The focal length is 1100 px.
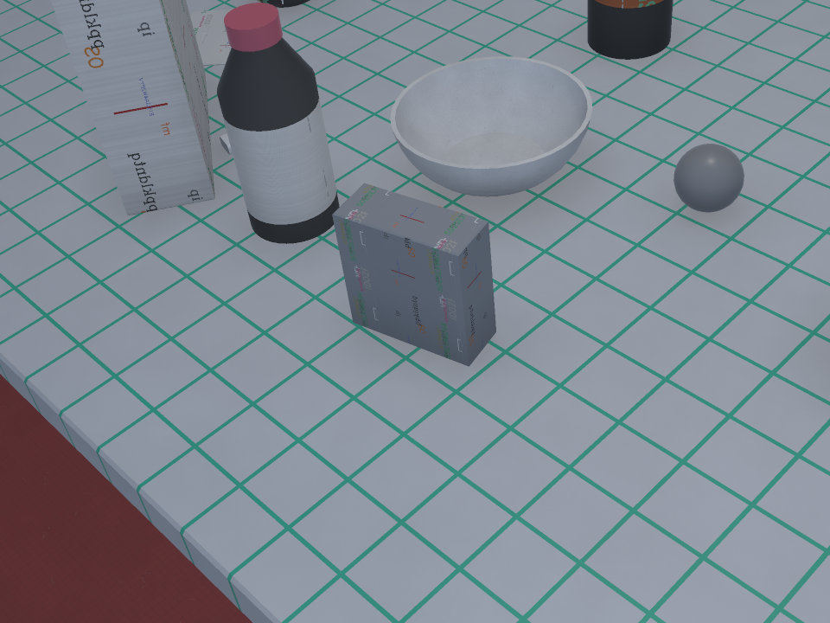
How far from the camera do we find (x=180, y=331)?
2.034 ft

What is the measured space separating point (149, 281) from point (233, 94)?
0.417ft

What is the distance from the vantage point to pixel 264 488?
0.532m

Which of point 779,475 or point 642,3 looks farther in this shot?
point 642,3

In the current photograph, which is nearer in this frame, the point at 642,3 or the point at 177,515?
the point at 177,515

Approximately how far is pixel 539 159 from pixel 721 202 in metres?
0.107

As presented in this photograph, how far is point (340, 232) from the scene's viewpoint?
1.849 feet

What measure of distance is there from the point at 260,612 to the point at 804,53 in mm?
539

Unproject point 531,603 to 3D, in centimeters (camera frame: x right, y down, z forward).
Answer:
(5.0, 12.5, 47.1)

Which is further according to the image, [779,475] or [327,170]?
[327,170]

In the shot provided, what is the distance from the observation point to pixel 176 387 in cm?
58.8

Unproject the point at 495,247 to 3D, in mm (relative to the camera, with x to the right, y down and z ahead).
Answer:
(48, -38, 646)

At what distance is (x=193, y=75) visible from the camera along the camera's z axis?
2.383ft

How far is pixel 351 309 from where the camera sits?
1.976ft

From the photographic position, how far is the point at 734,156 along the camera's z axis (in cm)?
62.9

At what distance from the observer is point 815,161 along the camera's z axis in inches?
26.54

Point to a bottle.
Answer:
[276, 129]

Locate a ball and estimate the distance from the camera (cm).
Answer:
[709,177], 62.1 cm

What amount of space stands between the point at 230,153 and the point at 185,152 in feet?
0.209
